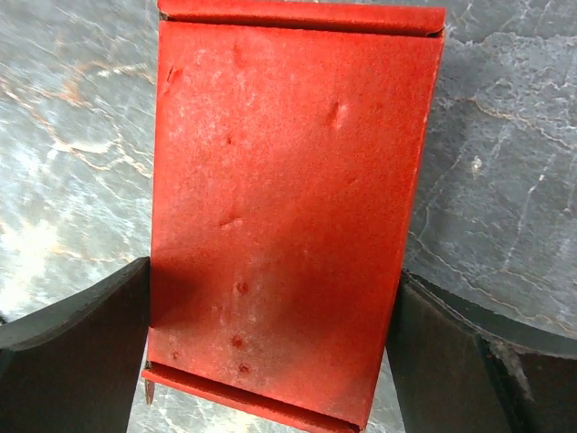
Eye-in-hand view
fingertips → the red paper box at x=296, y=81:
2.7 inches.
